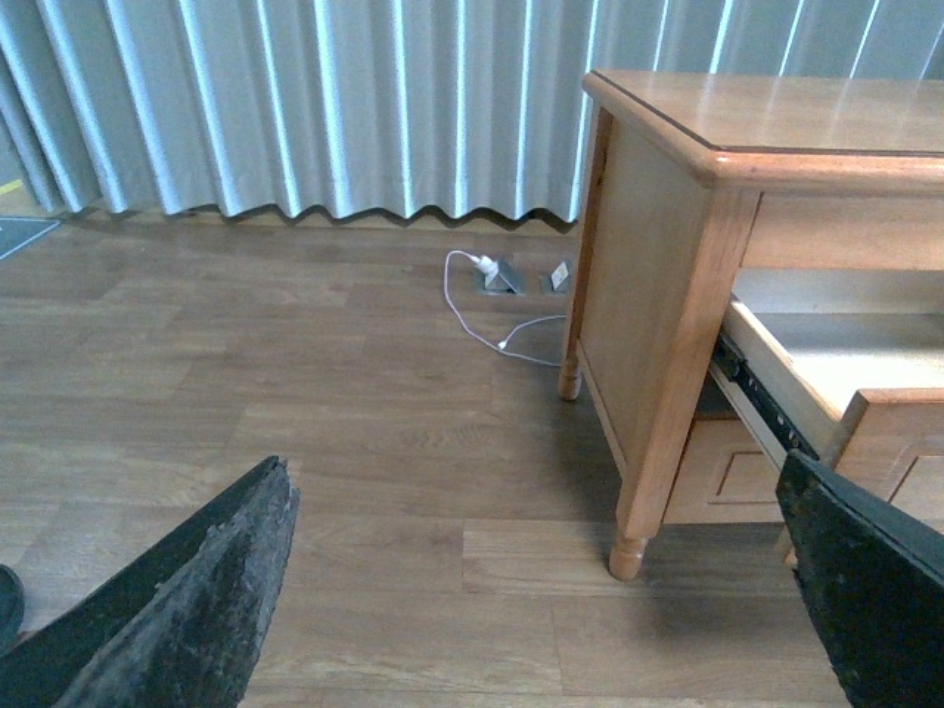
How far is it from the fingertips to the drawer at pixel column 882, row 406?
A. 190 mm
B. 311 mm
B
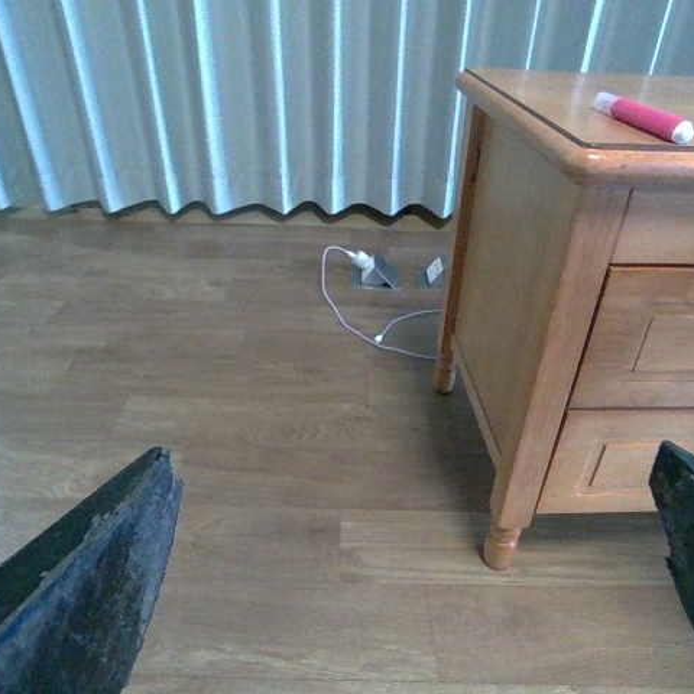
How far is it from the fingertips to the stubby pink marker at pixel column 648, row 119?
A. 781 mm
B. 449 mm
B
